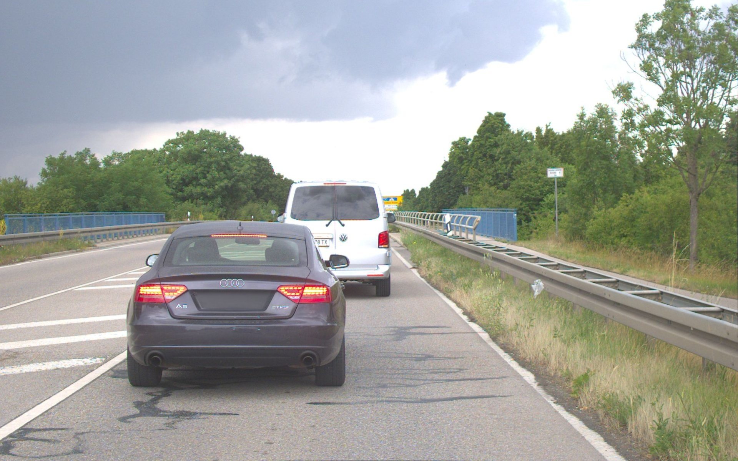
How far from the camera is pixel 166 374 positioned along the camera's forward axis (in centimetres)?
1105

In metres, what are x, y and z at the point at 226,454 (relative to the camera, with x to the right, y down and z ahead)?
(-0.86, 1.40, 8.14)

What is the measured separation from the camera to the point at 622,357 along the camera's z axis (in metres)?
11.3

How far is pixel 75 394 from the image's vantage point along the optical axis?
1078 cm

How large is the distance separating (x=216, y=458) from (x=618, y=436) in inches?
105

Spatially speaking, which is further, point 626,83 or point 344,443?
point 626,83

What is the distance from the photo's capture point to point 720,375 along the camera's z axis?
10.1m

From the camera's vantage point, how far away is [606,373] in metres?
10.8

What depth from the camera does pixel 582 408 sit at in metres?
10.1

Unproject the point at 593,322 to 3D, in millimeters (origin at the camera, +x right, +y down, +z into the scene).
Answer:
(2414, 1022, 14029)

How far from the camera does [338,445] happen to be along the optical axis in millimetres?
8480

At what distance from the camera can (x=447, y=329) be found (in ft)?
54.5

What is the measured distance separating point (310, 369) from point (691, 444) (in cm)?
367

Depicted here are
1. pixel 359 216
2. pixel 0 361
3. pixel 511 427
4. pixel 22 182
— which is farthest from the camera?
pixel 22 182

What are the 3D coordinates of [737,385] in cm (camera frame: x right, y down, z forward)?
(259, 111, 921)

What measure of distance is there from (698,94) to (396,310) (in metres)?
13.1

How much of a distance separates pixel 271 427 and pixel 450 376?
313cm

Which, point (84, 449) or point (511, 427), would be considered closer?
point (84, 449)

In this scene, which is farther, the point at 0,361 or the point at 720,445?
the point at 0,361

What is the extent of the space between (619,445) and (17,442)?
3916 millimetres

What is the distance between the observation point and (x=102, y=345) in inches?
572

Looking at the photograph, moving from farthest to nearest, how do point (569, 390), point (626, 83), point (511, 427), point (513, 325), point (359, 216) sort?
point (626, 83)
point (359, 216)
point (513, 325)
point (569, 390)
point (511, 427)

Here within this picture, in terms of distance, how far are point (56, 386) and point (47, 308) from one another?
874 centimetres
